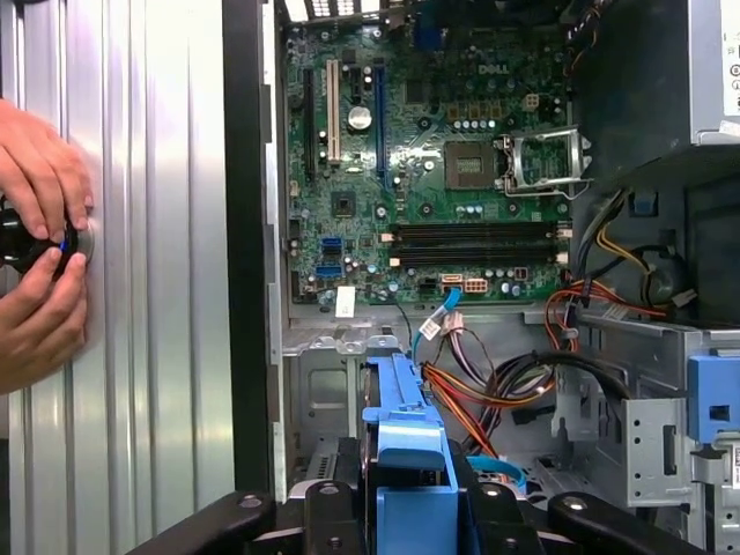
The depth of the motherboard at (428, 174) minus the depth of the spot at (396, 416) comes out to 0.261 meters.
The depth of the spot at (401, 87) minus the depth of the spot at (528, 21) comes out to 0.055 meters.
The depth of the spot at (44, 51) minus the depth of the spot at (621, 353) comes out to 0.100 meters.
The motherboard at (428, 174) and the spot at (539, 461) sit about 0.270 meters from each other.
